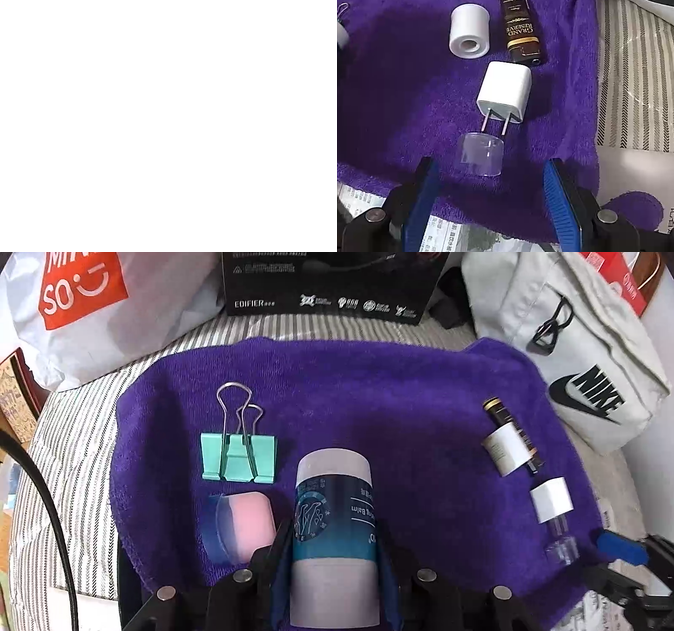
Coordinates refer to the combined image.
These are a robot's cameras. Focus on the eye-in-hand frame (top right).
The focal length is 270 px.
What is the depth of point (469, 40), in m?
0.195
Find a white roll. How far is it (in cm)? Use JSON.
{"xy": [470, 32], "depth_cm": 18.2}
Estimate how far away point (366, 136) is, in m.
0.186
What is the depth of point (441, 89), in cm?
19.5
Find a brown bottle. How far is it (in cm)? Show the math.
Location: (521, 26)
Edge pixels: (505, 30), (536, 26)
Span in the image = sqrt((536 - 505)^2 + (30 - 26)^2) = 31 px
Actual span ≈ 2.3 cm
Distance from the camera = focal length * actual span / span in the image = 270 * 2.3 / 31 = 20.0 cm
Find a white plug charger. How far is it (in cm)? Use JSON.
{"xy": [504, 91], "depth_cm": 15.6}
